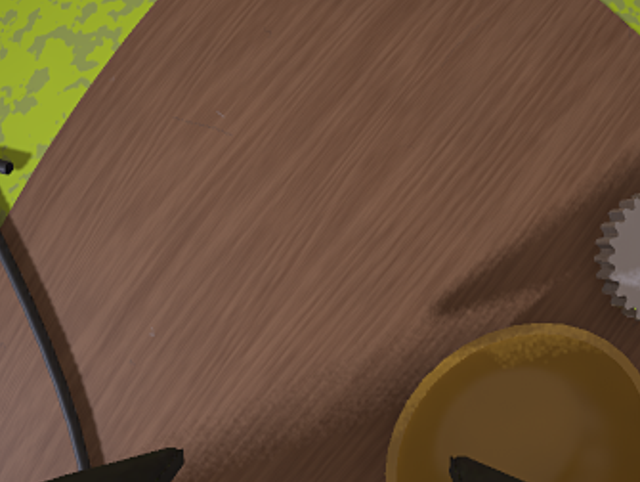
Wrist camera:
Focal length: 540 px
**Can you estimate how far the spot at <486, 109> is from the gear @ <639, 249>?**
2.6 inches

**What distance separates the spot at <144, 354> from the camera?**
6.8 inches

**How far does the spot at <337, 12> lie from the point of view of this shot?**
6.6 inches

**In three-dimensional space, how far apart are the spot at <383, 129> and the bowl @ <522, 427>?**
4.2 inches

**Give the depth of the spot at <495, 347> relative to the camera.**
5.7 inches

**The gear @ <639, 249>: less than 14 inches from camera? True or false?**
True

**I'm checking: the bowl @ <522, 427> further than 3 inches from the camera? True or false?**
True

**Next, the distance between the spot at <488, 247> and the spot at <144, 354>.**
4.7 inches

